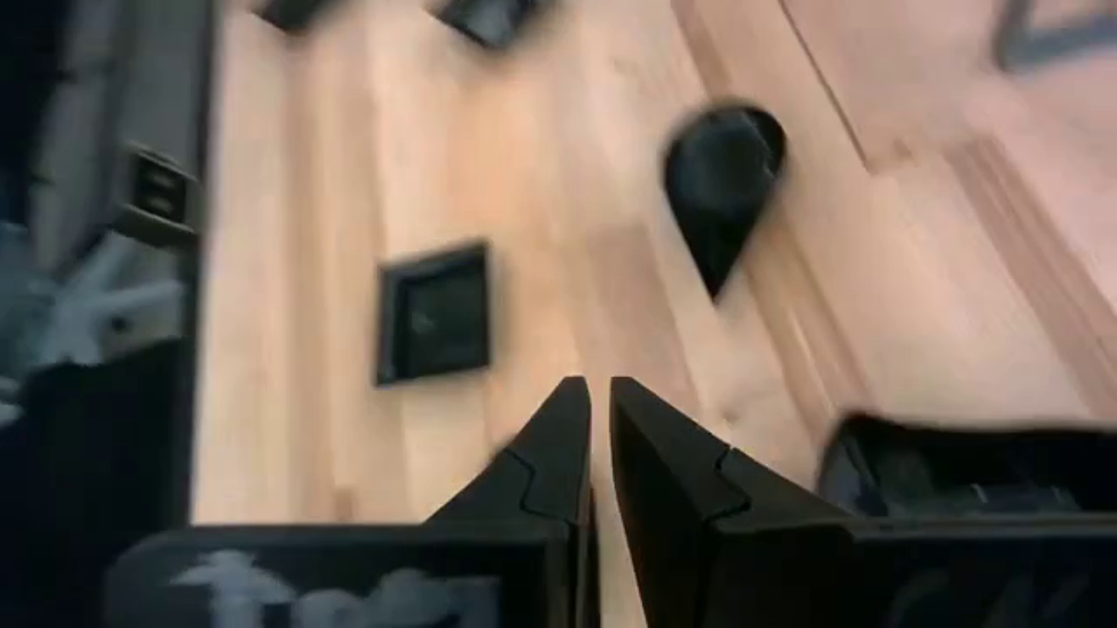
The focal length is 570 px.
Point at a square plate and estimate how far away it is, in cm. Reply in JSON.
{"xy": [433, 313], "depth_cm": 28.0}
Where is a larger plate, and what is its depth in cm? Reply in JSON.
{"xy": [960, 463], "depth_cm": 17.7}
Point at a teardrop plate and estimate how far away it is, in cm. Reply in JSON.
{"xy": [719, 175], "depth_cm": 24.0}
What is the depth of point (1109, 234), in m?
0.18
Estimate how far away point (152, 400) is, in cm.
37.8
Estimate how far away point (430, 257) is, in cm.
28.6
